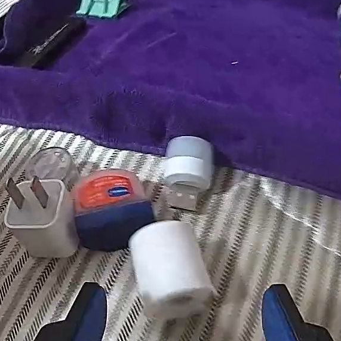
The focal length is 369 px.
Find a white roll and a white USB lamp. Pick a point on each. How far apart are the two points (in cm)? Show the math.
White roll: pixel (172, 268), depth ≈ 13.5 cm
White USB lamp: pixel (188, 172), depth ≈ 16.8 cm
Difference across the image ≈ 3.9 cm
Depth difference = 16.8 - 13.5 = 3.3 cm
Total distance = √(difference across the image² + depth difference²) = √(3.9² + 3.3²) = 5.1 cm
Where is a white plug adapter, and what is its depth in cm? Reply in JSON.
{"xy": [42, 220], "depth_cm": 14.9}
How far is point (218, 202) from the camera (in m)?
0.18
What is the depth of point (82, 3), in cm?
29.5
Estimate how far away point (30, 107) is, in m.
0.21
